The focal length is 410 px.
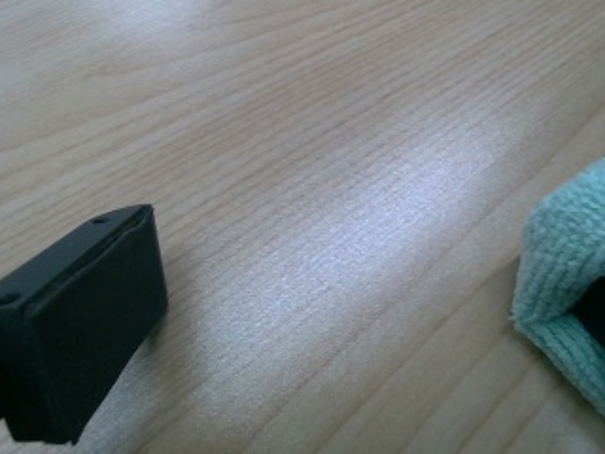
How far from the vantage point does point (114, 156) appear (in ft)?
0.375

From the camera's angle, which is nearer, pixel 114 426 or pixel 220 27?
pixel 114 426

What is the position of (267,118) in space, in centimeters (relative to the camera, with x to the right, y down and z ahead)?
(-1.0, -3.1, 11.7)

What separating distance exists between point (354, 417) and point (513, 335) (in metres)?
0.040

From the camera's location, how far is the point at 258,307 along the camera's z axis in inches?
3.78

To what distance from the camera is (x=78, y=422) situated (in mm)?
64

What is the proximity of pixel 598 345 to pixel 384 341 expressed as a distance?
1.68 inches

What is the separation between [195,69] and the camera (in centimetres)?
12.6

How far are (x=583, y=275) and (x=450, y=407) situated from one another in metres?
0.039

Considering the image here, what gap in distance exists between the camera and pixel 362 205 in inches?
4.13

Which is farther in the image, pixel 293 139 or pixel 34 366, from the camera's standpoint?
pixel 293 139

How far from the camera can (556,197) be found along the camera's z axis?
0.068 meters

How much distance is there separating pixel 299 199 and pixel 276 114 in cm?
2.8

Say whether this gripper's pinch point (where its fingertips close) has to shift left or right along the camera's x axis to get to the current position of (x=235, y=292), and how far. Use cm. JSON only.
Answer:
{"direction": "left", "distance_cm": 3.5}

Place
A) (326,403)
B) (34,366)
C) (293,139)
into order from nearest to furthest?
(34,366)
(326,403)
(293,139)

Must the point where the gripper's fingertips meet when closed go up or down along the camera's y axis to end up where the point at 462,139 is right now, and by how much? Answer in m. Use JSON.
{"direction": "up", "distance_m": 0.027}

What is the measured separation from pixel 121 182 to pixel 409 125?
0.079 meters

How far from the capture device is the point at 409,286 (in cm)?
9.6

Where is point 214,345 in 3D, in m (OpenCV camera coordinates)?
(-0.019, 0.026, 0.093)

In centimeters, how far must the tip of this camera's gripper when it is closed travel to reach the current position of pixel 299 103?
4.4

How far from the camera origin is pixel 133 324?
7.7 cm

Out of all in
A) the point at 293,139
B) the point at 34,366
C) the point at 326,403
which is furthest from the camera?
the point at 293,139

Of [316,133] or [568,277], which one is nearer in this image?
[568,277]

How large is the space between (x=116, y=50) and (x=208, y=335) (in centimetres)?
9.3

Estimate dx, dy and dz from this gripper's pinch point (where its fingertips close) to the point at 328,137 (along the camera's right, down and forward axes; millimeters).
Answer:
(-13, -27, 3)

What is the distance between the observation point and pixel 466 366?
0.088m

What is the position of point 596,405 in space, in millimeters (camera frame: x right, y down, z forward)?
(58, 35, 76)
